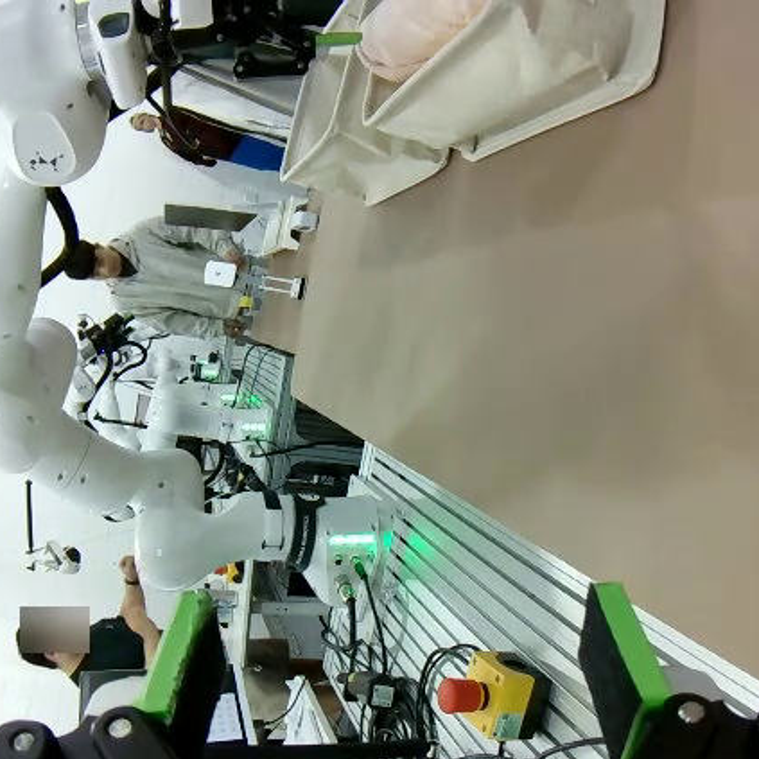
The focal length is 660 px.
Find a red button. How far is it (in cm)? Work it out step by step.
Pixel: (460, 695)
Opposite edges: (438, 696), (485, 696)
Size in the image = 485 - 438 = 47 px
Actual size ~ 4.7 cm
Distance from the camera = focal length * actual size / size in the image = 660 * 4.7 / 47 = 66.0 cm
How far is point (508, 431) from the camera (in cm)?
49.4
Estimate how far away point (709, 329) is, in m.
0.321
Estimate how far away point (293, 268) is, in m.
2.132
